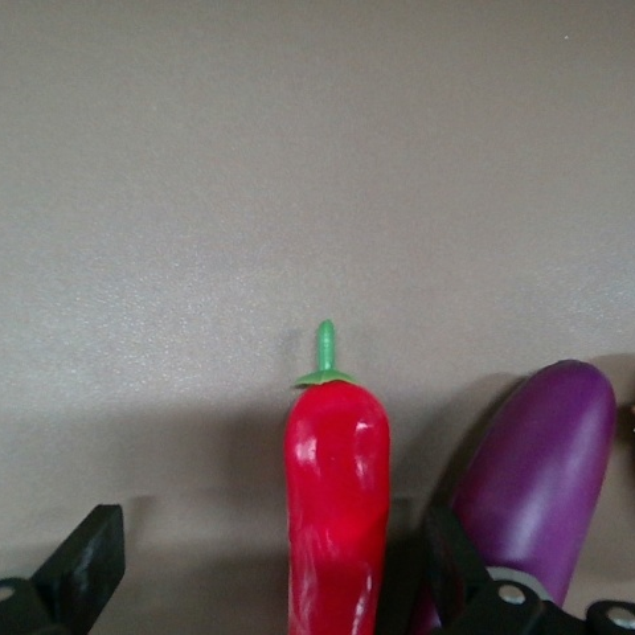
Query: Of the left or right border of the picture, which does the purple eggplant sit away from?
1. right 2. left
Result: 2
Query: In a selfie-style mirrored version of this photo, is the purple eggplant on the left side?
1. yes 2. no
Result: 1
